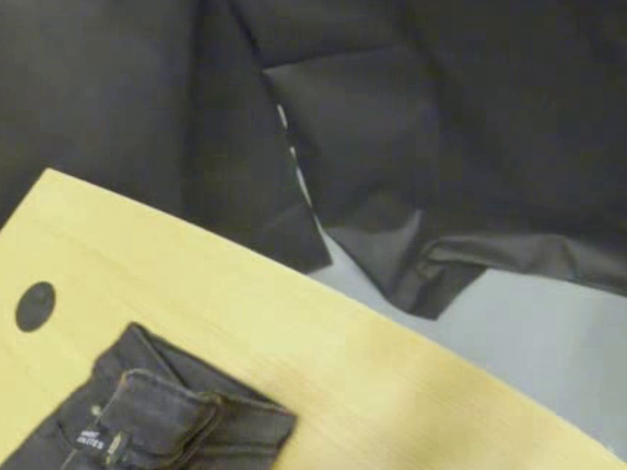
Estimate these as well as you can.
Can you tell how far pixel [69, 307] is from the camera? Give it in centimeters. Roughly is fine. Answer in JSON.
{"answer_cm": 38}
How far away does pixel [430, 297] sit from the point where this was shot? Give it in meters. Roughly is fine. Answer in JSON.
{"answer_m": 1.10}
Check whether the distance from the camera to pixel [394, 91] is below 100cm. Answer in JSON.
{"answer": true}
